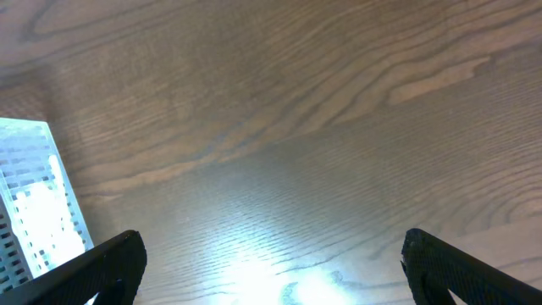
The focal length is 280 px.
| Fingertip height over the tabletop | 25 centimetres |
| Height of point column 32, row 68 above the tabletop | 0 centimetres |
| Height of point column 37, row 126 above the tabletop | 2 centimetres |
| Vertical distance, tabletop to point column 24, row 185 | 7 centimetres |
